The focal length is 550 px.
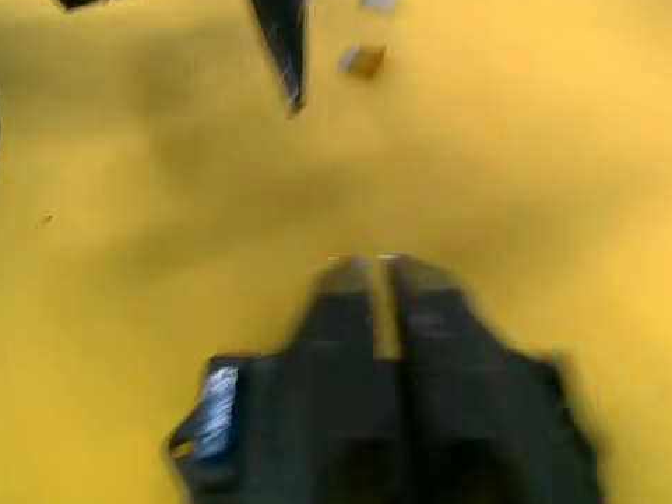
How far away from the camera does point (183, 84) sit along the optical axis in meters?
0.23

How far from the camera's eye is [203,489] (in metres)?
0.11

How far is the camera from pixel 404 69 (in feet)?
0.79

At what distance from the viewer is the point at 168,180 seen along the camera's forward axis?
198mm
